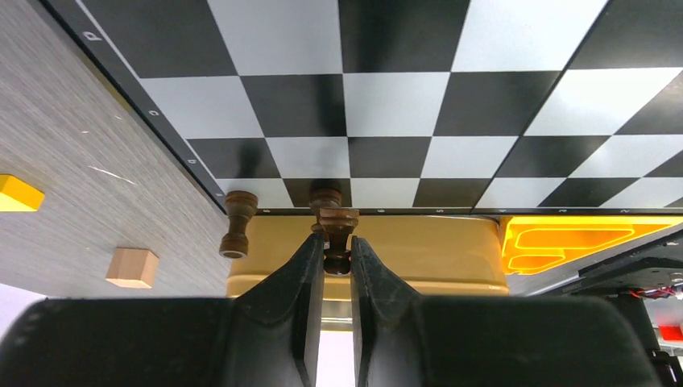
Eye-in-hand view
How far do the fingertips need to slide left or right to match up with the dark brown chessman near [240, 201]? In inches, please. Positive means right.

-1.9

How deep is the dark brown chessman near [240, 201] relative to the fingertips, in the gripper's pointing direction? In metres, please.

0.027

